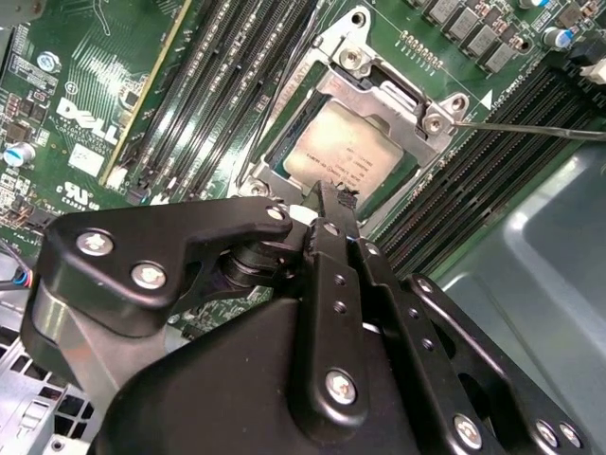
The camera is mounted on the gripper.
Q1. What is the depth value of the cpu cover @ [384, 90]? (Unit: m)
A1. 0.151 metres

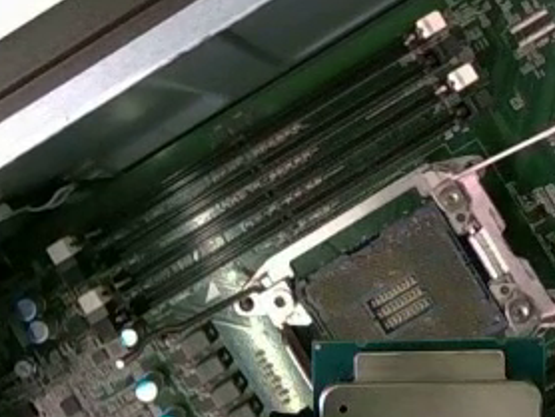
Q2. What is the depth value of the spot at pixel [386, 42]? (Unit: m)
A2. 0.272 metres

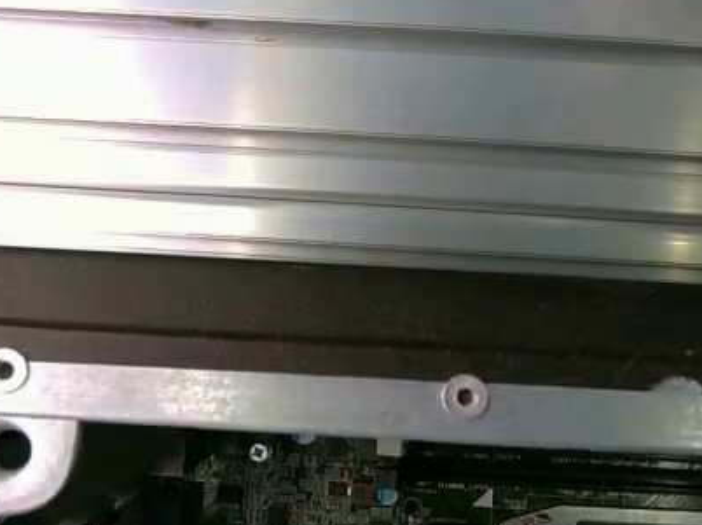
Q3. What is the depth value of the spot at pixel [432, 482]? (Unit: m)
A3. 0.218 metres

